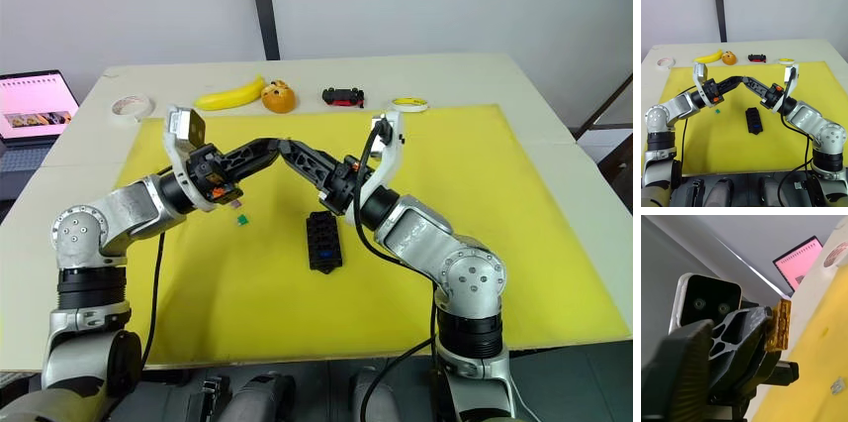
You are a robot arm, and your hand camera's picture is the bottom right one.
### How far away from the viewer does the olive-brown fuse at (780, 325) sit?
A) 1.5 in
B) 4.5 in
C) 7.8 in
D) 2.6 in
B

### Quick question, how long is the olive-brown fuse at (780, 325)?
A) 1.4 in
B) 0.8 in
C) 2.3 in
B

